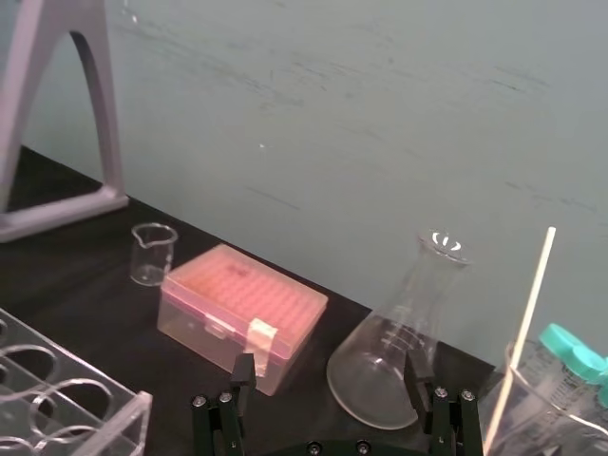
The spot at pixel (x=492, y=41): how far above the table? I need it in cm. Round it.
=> 32cm
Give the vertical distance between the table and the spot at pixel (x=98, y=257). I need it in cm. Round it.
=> 0cm
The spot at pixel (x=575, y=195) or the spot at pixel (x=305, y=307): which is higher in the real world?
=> The spot at pixel (x=575, y=195)
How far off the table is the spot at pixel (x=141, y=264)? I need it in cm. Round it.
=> 2cm
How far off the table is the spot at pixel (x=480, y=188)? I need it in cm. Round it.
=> 12cm
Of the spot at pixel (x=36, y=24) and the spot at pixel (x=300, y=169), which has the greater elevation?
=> The spot at pixel (x=36, y=24)
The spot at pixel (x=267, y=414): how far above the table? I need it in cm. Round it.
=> 0cm
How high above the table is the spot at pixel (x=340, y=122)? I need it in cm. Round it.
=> 14cm
